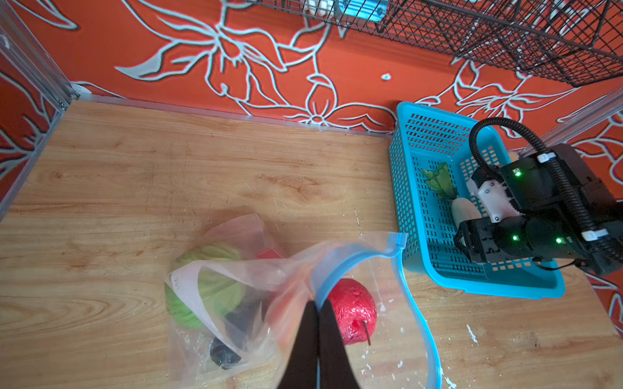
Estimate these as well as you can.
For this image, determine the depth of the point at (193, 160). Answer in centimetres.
roughly 41.5cm

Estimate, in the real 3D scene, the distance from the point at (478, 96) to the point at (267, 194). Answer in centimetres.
roughly 53.4cm

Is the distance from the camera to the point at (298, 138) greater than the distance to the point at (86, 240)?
yep

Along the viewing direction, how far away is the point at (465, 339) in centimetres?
roughly 38.6cm

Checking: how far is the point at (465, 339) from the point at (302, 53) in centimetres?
roughly 56.6cm

